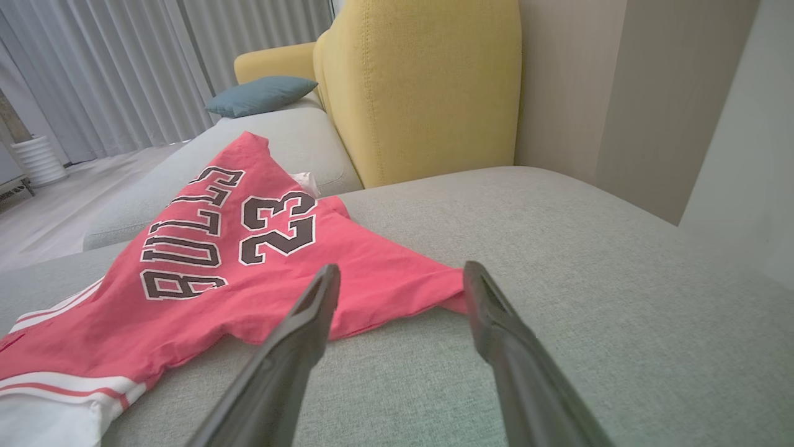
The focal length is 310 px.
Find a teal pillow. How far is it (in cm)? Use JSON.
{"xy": [263, 95], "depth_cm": 150.4}
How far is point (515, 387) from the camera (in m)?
0.070
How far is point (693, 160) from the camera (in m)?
0.514
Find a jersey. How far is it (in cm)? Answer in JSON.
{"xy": [208, 278], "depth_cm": 26.7}
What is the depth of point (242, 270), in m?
0.274
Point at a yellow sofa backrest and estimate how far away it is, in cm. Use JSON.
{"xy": [417, 58], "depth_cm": 48.5}
